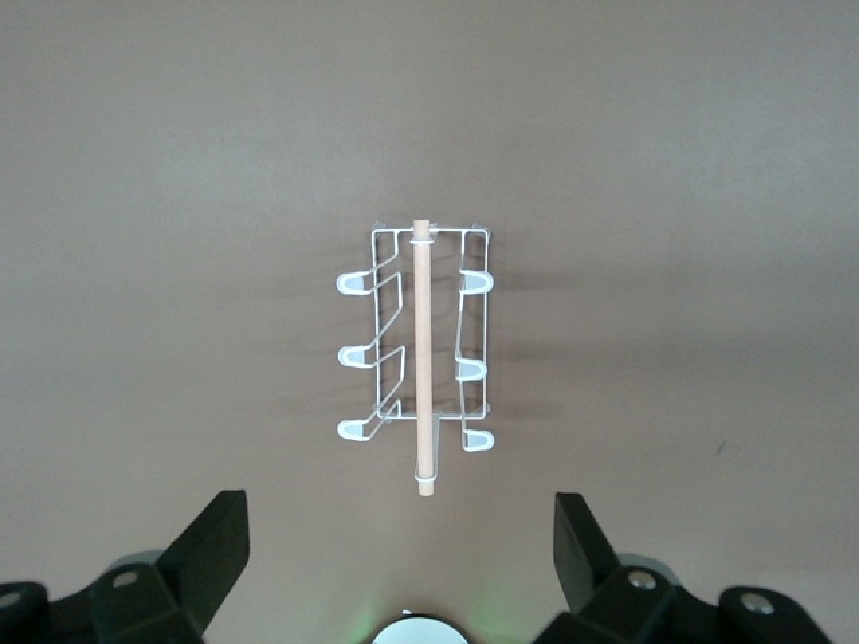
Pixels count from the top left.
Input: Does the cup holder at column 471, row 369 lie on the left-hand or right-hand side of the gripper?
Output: The answer is right.
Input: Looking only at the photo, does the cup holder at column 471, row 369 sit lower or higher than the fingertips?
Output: The cup holder at column 471, row 369 is higher in the photo.
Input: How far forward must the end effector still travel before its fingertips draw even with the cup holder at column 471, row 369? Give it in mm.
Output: Estimated 305 mm.
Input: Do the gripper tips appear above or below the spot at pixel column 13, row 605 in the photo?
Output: The gripper tips appear above the spot at pixel column 13, row 605 in the photo.
